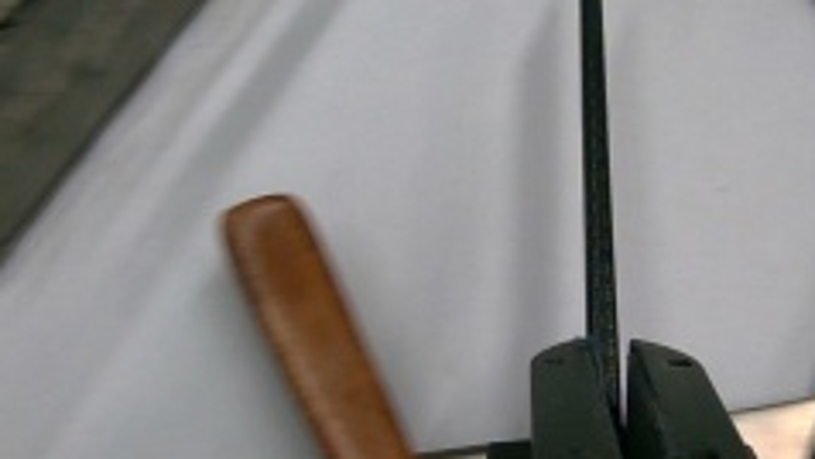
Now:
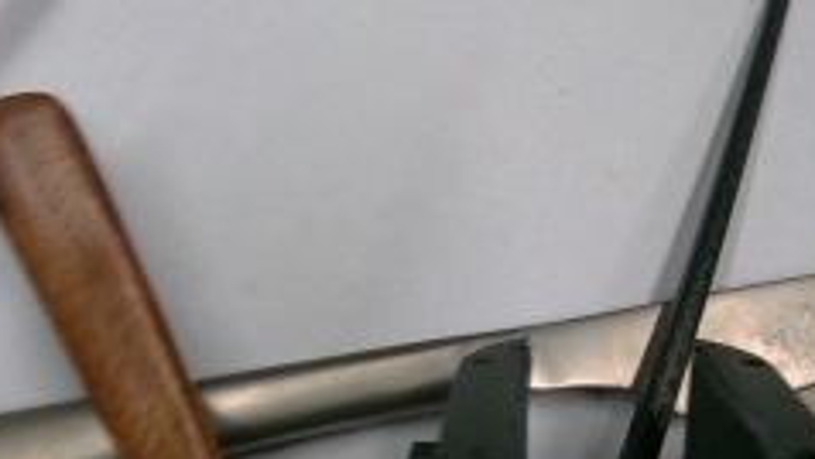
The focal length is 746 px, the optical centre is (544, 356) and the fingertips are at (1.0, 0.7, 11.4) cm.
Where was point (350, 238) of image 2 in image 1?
[537, 325]
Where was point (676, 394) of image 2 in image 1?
out of view
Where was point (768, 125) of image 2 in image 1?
out of view
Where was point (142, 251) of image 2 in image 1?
[359, 330]
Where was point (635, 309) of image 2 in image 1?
[797, 401]
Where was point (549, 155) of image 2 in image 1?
[712, 251]
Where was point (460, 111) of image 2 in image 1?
[628, 207]
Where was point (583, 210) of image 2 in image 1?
[746, 304]
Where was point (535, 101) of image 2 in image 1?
[697, 198]
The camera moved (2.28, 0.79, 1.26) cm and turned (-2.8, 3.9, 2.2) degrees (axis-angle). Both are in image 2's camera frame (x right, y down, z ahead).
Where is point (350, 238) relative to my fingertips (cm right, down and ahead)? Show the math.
Same point in image 1: (537, 325)
Lens distortion: small
Without the rotation = (537, 325) rotated by (2.8, -3.9, -2.2) degrees = (484, 289)
Disparity in x = 484 − 350 = 134 px
Pixels from centre = 484 − 544 = -60 px
Depth = (focal length × move right − pixels from centre × move ahead) / disparity = (746 × 2.28 − (-60) × 1.26) / 134 = (1700.88 − (-75.6)) / 134 = 1776.48 / 134 = 13.3 cm
Right of the camera = (x − centre x) × depth / focal length = (350 − 544) × 13.3 / 746 = -3.5 cm
Down from the camera = (y − centre y) × depth / focal length = (238 − 356) × 13.3 / 746 = -2.1 cm
Offset = (right, down, depth) − fingertips = (-3.5, -2.1, 13.3) − (1.0, 0.7, 11.4) = (-4.5, -2.8, 1.9) cm
Would the fingertips close on that exact spot? no
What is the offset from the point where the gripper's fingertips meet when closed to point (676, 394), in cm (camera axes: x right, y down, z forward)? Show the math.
Same point in image 1: out of view, so can't triangulate
Depth ≈ 11.5 cm
Right of the camera = (x − centre x) × depth / focal length = (676 − 544) × 11.5 / 746 = 2.0 cm
Down from the camera = (y − centre y) × depth / focal length = (394 − 356) × 11.5 / 746 = 0.6 cm
Offset = (right, down, depth) − fingertips = (2.0, 0.6, 11.5) − (1.0, 0.7, 11.4) = (1.0, -0.1, 0.1) cm
Would the fingertips close on that exact spot? yes
